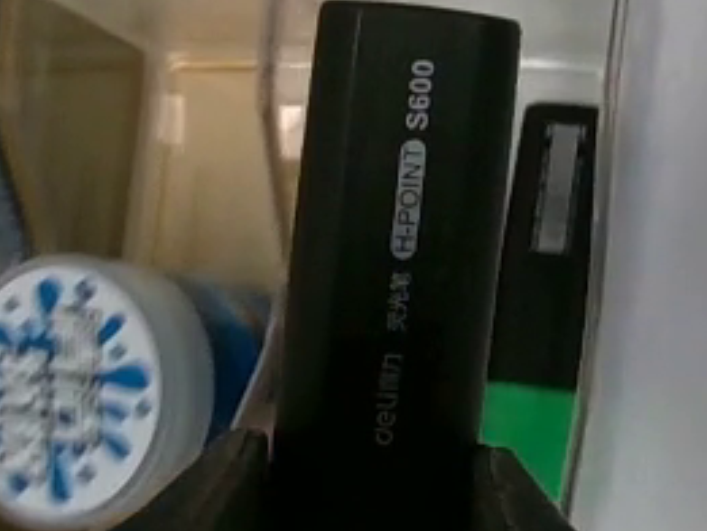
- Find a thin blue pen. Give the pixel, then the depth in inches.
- no thin blue pen visible
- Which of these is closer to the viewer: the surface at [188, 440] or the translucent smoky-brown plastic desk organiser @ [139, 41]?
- the surface at [188, 440]
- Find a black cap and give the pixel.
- [540, 340]
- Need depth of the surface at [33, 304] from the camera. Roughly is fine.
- around 10 in
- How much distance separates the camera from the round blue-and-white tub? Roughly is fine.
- around 10 in
